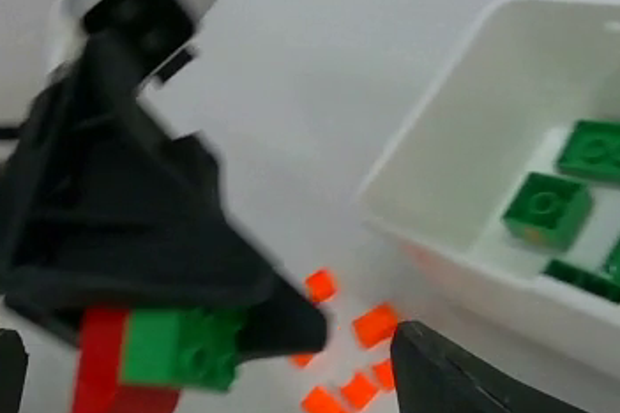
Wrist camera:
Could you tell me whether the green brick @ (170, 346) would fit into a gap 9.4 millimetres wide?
No.
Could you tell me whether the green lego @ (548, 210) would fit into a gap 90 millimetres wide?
Yes.
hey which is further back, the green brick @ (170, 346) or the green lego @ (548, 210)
The green lego.
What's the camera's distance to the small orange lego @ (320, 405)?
37.9 centimetres.
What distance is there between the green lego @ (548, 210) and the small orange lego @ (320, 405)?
15.4 centimetres.
